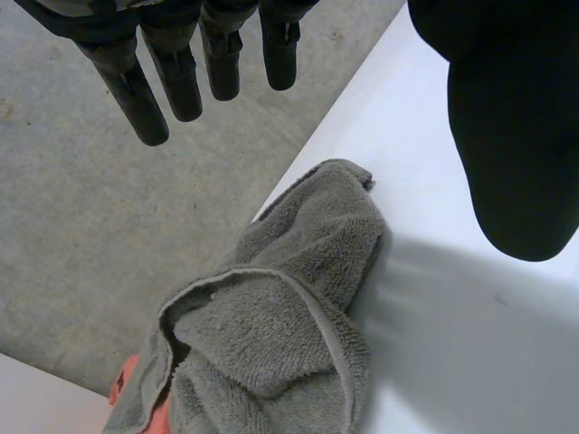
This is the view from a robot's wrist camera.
From the camera's viewpoint, the farther of the point at <417, 181> and the point at <353, 157> is the point at <353, 157>.
The point at <400, 257> and the point at <283, 103> differ in depth, and the closer of them is the point at <400, 257>.
The depth of the point at <451, 363> is 7.0 inches.
In camera coordinates, the point at <437, 132> has a depth of 12.4 inches.
As far as I can tell, the point at <287, 391> is 8.6 inches from the camera.
Straight-line distance, the point at <287, 391> to the point at <400, 257>: 4.7 inches.
